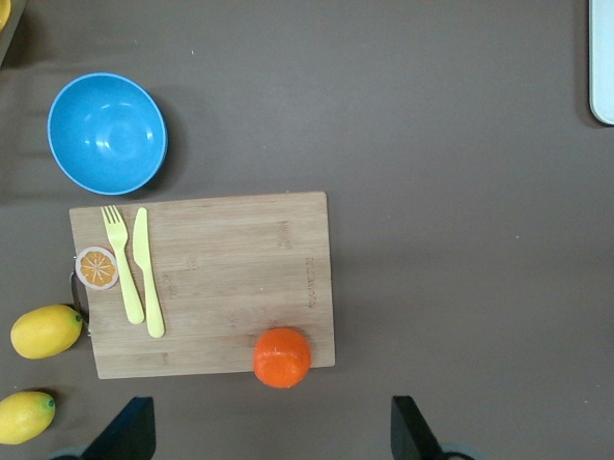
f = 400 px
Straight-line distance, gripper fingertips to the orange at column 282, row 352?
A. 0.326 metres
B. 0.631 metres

A.

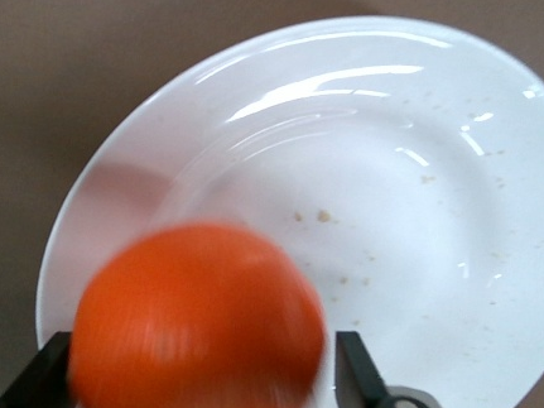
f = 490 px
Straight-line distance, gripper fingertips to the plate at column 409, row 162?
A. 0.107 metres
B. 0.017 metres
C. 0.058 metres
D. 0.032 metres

A.

